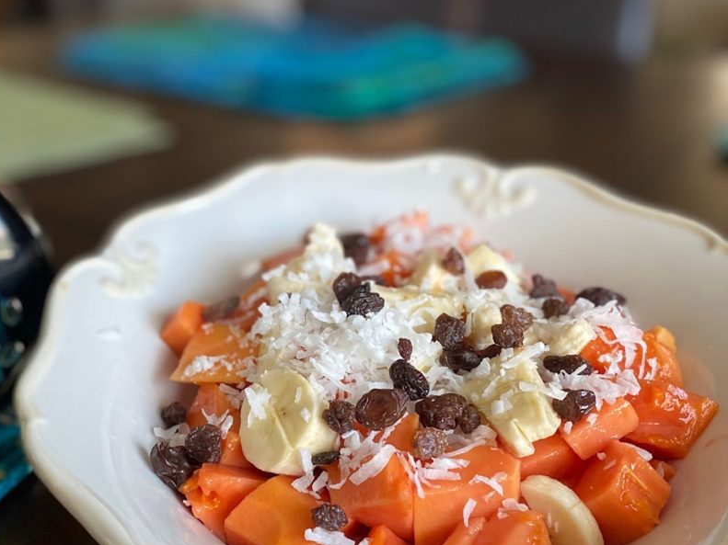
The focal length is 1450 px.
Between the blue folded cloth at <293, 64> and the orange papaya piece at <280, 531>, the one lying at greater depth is the blue folded cloth.
